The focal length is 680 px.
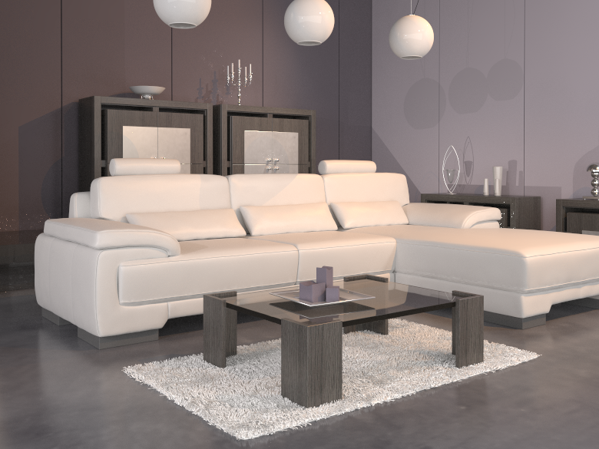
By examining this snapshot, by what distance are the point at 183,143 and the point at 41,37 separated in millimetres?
1428

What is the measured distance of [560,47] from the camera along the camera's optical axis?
5722mm

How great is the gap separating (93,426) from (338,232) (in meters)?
2.36

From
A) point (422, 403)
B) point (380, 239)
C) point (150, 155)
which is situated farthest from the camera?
point (150, 155)

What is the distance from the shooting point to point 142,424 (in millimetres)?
2169

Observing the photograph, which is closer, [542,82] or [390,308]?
[390,308]

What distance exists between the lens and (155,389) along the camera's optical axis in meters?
2.51

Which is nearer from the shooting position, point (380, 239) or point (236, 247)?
point (236, 247)

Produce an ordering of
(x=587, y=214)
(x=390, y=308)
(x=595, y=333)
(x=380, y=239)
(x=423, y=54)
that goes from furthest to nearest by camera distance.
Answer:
(x=587, y=214)
(x=423, y=54)
(x=380, y=239)
(x=595, y=333)
(x=390, y=308)

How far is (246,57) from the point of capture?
6.61 metres

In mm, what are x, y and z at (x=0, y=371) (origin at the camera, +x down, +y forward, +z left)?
(575, 2728, 1178)

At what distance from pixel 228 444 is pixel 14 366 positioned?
4.01 feet

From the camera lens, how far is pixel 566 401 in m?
2.38

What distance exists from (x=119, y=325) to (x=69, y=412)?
2.62 ft

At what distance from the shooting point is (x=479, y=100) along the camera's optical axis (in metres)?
6.43

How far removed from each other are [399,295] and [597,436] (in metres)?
0.96

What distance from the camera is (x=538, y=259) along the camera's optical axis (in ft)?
11.1

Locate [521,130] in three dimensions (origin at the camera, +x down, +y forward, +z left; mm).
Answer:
(-853, 6093, -1999)

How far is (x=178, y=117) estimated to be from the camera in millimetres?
5763

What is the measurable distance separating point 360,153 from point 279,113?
147cm

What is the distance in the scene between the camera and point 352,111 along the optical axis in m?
7.47

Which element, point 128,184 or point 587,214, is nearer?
point 128,184

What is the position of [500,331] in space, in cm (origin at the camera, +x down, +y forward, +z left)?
(52, 338, -98)
